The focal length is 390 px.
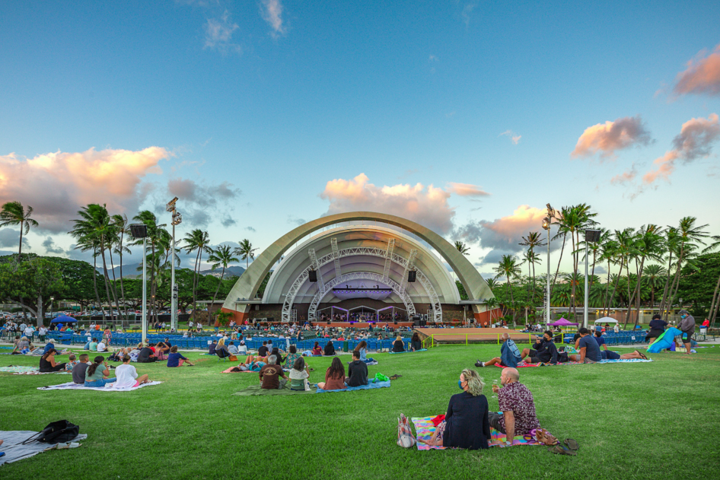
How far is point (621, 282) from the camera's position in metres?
69.5

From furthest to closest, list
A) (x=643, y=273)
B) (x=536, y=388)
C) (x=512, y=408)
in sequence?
(x=643, y=273) > (x=536, y=388) > (x=512, y=408)

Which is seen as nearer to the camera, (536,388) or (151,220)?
(536,388)

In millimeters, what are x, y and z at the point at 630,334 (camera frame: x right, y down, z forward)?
(15528, 5444, 22590)

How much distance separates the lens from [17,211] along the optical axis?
43315mm

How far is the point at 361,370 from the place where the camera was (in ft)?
32.6

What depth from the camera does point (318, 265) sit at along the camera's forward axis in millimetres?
44514

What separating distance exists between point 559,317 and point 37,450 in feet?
177

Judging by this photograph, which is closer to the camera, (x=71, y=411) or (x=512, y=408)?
(x=512, y=408)

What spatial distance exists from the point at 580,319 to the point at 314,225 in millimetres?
36954

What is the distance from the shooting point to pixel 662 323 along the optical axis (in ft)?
53.4

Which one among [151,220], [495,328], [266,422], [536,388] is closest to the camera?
[266,422]

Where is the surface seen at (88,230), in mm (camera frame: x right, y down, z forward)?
(-27689, -960, 40108)

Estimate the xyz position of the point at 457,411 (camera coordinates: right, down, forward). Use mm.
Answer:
(1364, 2394, 5479)

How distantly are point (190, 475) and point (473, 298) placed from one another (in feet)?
140

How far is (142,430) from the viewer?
6.37m

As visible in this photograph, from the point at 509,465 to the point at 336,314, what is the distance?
4806 cm

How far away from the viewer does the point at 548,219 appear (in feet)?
96.4

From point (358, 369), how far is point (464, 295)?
6315 cm

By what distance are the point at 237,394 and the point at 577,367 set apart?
9214mm

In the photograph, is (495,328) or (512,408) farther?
(495,328)

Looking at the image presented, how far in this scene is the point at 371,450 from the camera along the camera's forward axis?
5456 millimetres

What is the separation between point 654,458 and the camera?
4947mm
